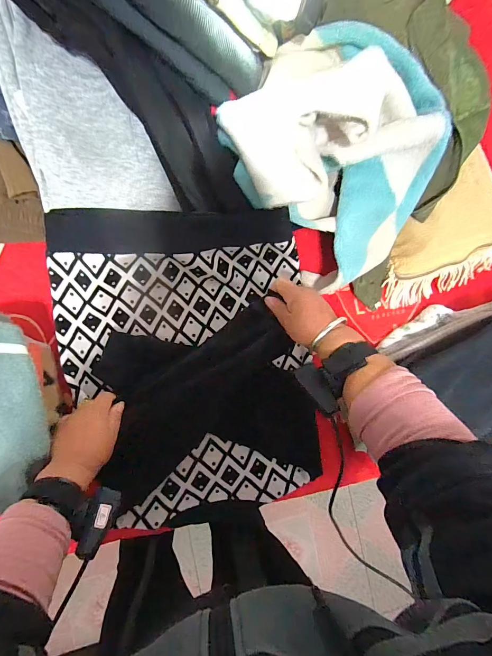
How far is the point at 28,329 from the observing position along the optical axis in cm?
48.7

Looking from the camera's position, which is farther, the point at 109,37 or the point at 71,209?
the point at 71,209

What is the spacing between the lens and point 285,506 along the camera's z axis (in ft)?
3.956

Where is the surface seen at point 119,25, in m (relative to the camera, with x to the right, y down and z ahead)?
(-0.144, -0.339, 0.369)

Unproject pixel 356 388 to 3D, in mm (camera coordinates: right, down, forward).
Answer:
(123, 68, 358)

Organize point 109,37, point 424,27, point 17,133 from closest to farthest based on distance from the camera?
point 109,37 < point 17,133 < point 424,27

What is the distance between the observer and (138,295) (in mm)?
514

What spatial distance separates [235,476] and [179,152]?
1.620ft

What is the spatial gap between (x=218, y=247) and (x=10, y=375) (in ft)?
1.108

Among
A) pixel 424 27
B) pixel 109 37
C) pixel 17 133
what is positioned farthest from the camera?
pixel 424 27

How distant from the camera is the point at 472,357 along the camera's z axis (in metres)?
0.520

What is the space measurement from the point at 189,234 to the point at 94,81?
0.762 feet

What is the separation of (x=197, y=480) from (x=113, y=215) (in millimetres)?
433

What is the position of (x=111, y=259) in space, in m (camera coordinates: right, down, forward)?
(-0.195, -0.098, 0.459)

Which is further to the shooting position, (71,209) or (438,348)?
(438,348)

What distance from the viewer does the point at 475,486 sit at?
0.250m

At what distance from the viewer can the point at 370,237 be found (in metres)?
0.548

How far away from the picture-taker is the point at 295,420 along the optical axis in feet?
1.845

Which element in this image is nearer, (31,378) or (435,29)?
(31,378)

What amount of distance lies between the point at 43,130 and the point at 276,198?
1.044 feet

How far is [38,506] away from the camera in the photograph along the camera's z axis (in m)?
0.309

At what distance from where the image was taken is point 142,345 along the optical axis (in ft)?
1.676

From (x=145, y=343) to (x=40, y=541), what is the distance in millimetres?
286
